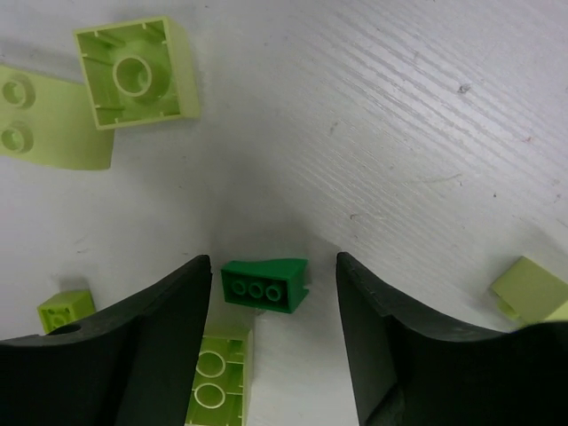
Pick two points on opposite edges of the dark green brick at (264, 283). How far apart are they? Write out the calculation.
True span: about 2.0 cm
Opposite edges: (264, 260), (264, 309)
Span in the image = 309 - 260 = 49 px
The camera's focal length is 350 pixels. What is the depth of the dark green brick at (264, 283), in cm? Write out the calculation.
Distance = focal length * true span / span in the image = 350 * 2.0 / 49 = 14.3 cm
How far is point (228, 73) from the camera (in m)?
0.13
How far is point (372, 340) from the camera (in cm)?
8.7
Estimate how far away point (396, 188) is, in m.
0.14
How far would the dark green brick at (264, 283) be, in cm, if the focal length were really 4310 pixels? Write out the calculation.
Distance = focal length * true span / span in the image = 4310 * 2.0 / 49 = 175.9 cm
